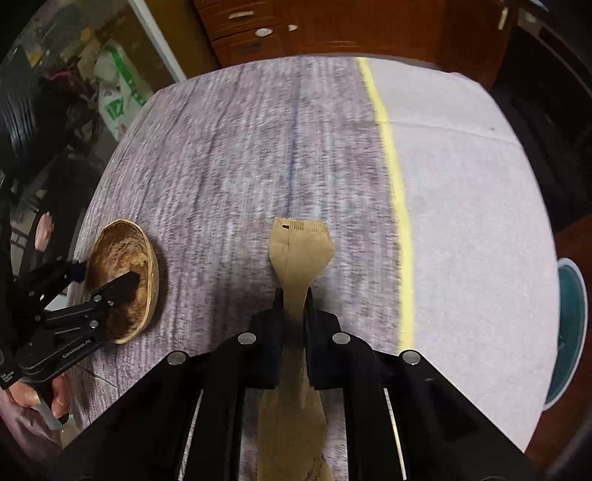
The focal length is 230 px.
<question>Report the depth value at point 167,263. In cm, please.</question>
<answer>17.6 centimetres</answer>
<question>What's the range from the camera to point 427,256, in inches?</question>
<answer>5.7 inches</answer>
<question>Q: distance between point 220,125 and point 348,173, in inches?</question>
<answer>5.9 inches</answer>
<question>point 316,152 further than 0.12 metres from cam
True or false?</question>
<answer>True</answer>
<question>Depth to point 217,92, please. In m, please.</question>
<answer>0.252 metres</answer>
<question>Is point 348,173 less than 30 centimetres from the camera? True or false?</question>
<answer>True</answer>
